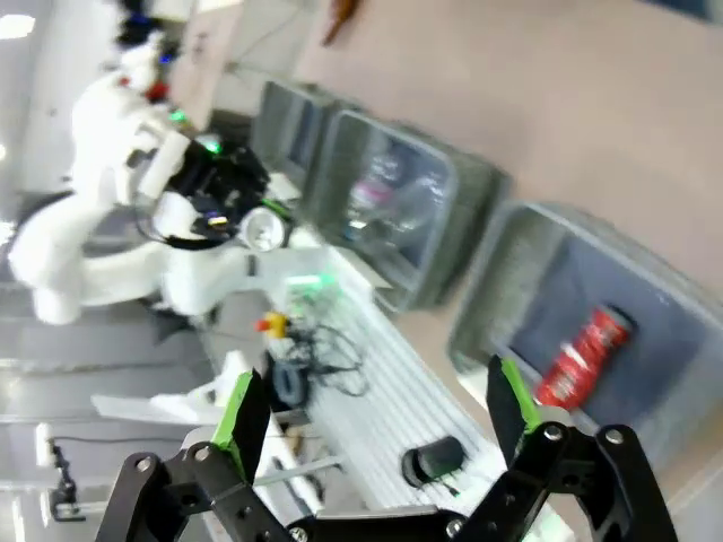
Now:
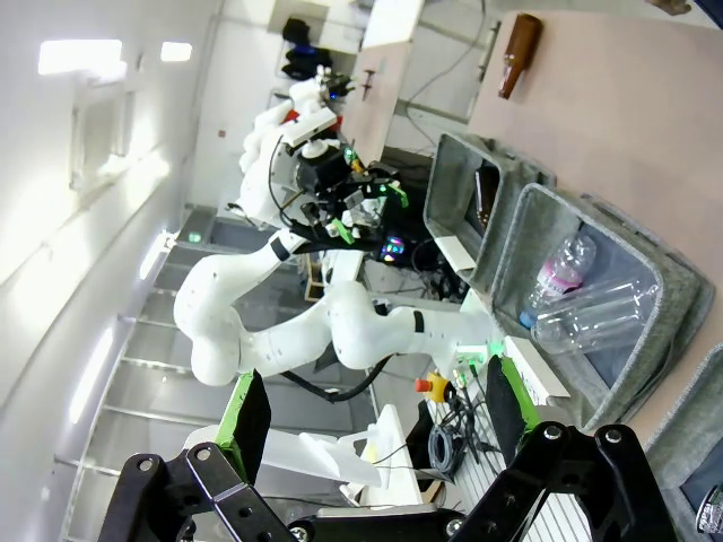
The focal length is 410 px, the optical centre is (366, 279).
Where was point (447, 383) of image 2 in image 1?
[286, 318]
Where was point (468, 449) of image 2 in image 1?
[313, 377]
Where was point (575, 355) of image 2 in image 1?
[391, 252]
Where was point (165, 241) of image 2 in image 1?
[4, 230]
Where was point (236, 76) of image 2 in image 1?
[68, 49]
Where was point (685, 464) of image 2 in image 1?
[509, 327]
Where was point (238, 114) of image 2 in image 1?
[69, 89]
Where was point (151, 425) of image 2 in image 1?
[11, 429]
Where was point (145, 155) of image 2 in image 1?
out of view
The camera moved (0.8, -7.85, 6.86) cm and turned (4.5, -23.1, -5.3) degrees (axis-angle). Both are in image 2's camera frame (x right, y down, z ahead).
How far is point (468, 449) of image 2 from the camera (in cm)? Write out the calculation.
Match in image 1: (313, 377)
Lens distortion: too large to triangulate
Depth ≈ 97.8 cm
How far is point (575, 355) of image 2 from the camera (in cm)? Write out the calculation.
Match in image 1: (391, 252)
Lens distortion: too large to triangulate
Depth ≈ 51.0 cm
